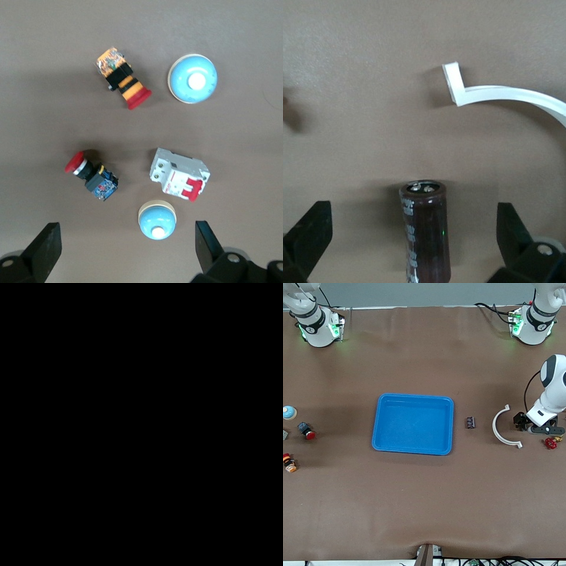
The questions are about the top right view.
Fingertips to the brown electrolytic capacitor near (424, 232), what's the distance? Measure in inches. Around 0.5 inches to the brown electrolytic capacitor near (424, 232).
